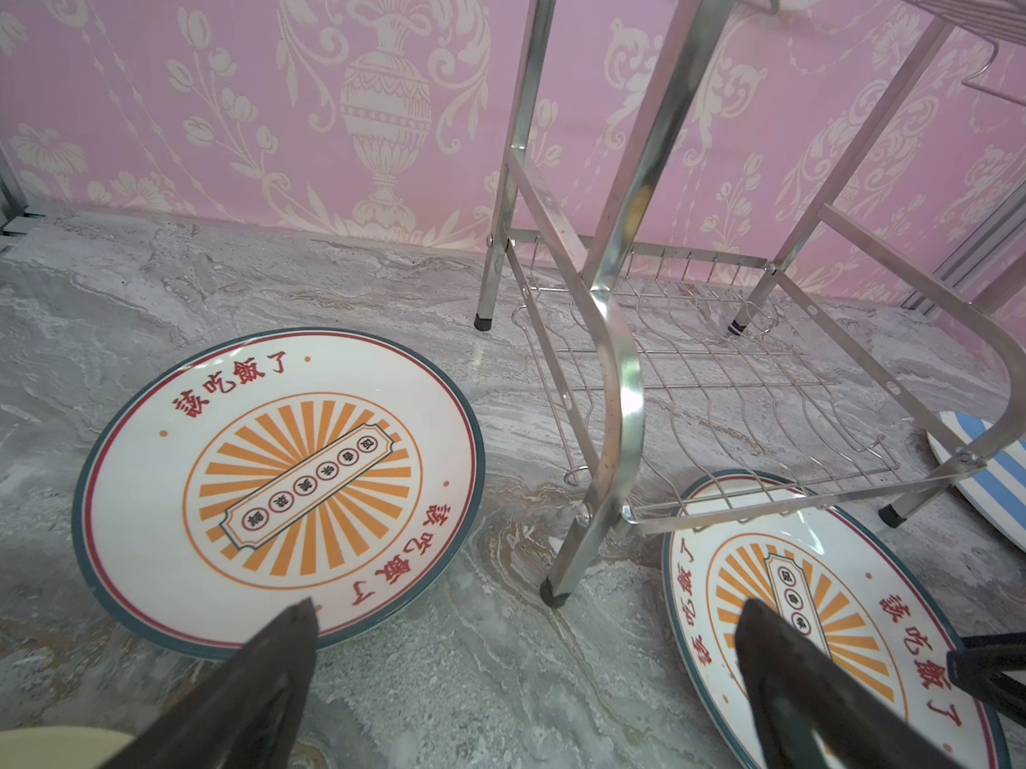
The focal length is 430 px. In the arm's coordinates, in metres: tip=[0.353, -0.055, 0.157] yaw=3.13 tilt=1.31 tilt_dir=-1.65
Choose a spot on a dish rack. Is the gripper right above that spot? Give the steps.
Dish rack: pixel (687, 377)
Spot straight below the gripper: (440, 753)
Offset right in the picture ~ 0.204 m
Offset up in the picture ~ 0.281 m
Picture right, in the arm's axes = (cos(yaw), sin(yaw)) = (cos(3.13), sin(3.13)) = (-1.000, 0.012)
Picture up, in the arm's axes = (-sin(yaw), cos(yaw)) = (-0.012, -1.000)
Move = offset right * picture right + offset up * picture up = 0.204 * (-1.000, 0.012) + 0.281 * (-0.012, -1.000) = (-0.207, -0.279) m
Goal = tip + move = (0.353, -0.055) + (-0.207, -0.279) = (0.146, -0.334) m
Distance to move = sqrt((-0.207)**2 + (-0.279)**2) = 0.347 m
Lined up (within 0.02 m)? 0.347 >= 0.02, so no
